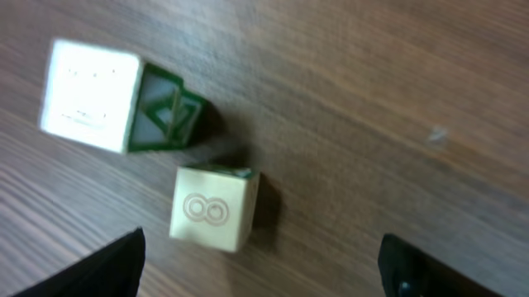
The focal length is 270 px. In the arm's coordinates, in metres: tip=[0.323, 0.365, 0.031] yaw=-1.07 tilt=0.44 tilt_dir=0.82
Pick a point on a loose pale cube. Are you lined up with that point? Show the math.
Loose pale cube: at (213, 205)
Where the gripper would land: (273, 215)
Offset right in the image ≈ -0.020 m
Offset up in the image ≈ 0.012 m
Image right, in the arm's axes = (cos(yaw), sin(yaw)) = (cos(-1.07), sin(-1.07)) = (0.480, -0.877)
Image up, in the arm's axes = (-sin(yaw), cos(yaw)) = (0.877, 0.480)
Move = offset right × image right + offset up × image up = -0.020 × (0.480, -0.877) + 0.012 × (0.877, 0.480) = (0.001, 0.023) m
New position = tip + move = (0.323, 0.365) + (0.001, 0.023) = (0.324, 0.388) m
Distance to move = √(0.001² + 0.023²) = 0.023 m
Lined up (within 0.02 m)? 0.023 ≥ 0.02, so no
